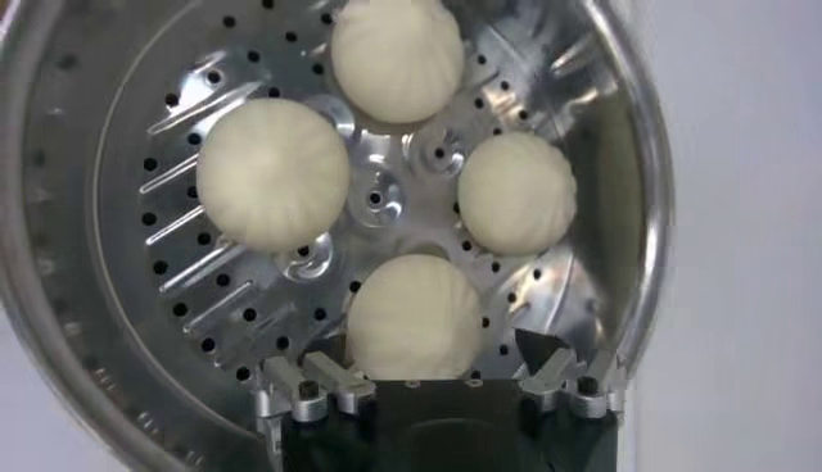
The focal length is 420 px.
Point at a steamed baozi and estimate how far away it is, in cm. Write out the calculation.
Pixel: (271, 172)
Edge pixels: (205, 141), (341, 209)
Apparent size = √((341 − 205)² + (209 − 141)²) = 152 px
Actual size ≈ 7.0 cm
Depth = focal length × actual size ÷ apparent size = 420 × 7.0 ÷ 152 = 19.3 cm
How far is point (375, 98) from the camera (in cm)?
22.7
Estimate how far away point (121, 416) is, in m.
0.15
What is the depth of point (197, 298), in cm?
21.5
